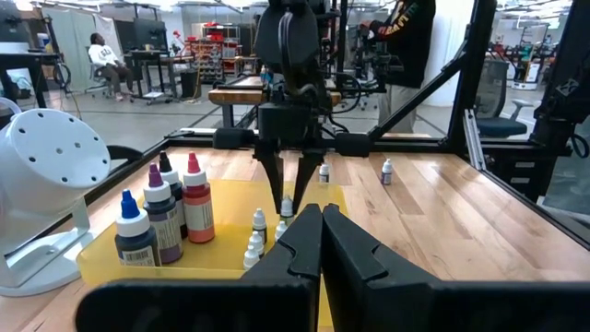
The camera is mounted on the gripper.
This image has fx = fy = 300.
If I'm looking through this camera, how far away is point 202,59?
The depth is 441.7cm.
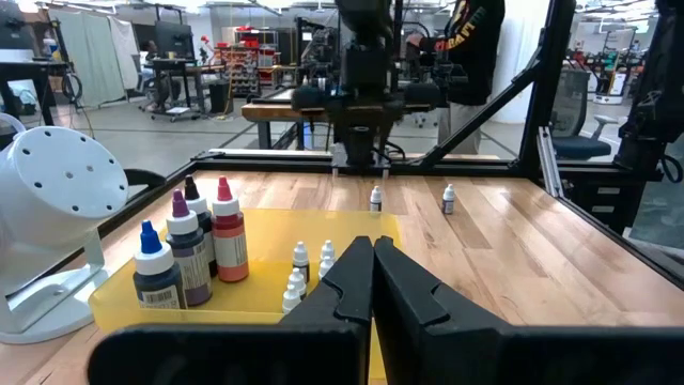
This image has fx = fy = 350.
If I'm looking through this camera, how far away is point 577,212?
The depth is 58.7cm.
